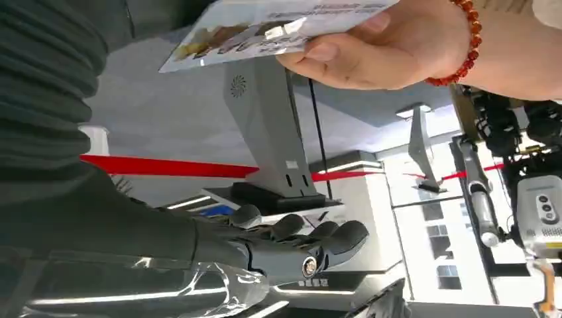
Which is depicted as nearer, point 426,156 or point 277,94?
point 277,94

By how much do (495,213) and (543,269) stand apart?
34.6 centimetres

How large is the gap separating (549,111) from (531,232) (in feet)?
2.003

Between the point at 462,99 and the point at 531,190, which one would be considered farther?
the point at 462,99

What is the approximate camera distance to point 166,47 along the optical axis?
165.3 centimetres

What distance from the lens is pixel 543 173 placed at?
1413mm

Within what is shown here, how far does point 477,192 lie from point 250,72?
1.471 meters

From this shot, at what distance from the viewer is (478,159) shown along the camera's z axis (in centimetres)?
169.2

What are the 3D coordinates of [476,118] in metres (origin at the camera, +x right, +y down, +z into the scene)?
(1.219, -0.263, 1.774)

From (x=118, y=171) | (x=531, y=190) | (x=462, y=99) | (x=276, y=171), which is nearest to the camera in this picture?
(x=118, y=171)

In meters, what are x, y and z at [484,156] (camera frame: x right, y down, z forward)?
(1.204, -0.030, 1.684)

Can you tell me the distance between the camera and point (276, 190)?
1.047 metres

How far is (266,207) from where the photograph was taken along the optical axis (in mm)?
1011

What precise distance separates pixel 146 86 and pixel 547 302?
258.8 centimetres

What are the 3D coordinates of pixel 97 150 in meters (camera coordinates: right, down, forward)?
(-1.696, -0.101, 2.617)

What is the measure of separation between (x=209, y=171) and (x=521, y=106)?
170.1 centimetres

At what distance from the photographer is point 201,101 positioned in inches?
94.53

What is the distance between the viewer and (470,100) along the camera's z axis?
1835 millimetres

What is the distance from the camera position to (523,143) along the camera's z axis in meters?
1.516

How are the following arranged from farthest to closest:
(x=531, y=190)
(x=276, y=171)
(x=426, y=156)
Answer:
(x=426, y=156)
(x=531, y=190)
(x=276, y=171)

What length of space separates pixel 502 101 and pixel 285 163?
1.375 metres

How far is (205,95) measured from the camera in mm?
2295
